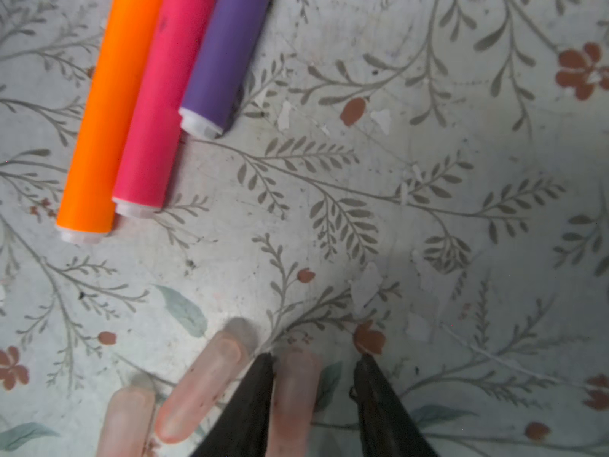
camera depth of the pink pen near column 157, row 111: 3.5 inches.
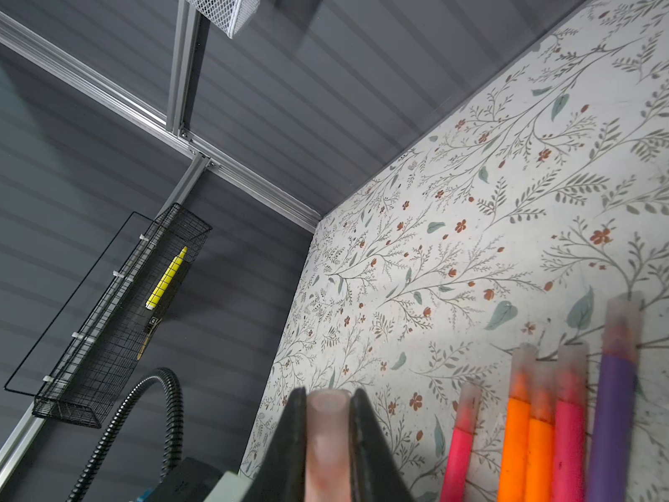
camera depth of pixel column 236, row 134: 28.3 inches.
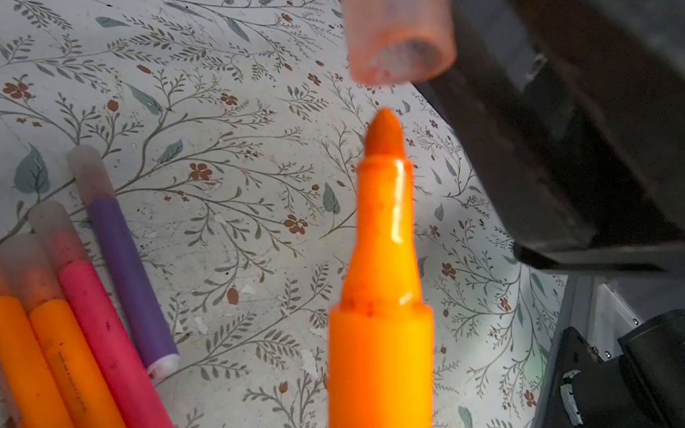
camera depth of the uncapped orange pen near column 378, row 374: 1.9 inches.
